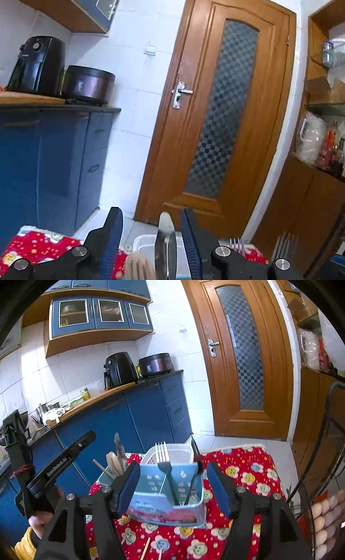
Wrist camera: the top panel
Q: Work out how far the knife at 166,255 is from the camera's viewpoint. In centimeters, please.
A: 16.2 centimeters
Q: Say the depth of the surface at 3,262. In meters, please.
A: 0.198 meters
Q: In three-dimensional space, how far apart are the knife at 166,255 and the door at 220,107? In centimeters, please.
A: 123.6 centimeters
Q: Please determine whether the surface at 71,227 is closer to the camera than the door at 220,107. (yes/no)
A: Yes
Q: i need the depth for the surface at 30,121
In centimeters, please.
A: 50.2 centimeters
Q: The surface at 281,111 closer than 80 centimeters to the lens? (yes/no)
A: No
